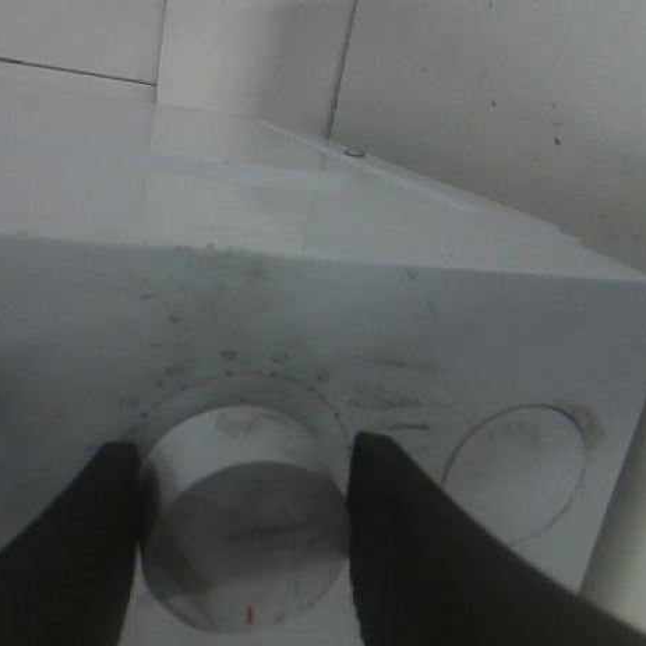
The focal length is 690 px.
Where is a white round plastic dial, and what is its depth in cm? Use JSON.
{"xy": [240, 515], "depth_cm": 11.3}
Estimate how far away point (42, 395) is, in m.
0.118
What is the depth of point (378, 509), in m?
0.098
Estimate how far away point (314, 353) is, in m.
0.129
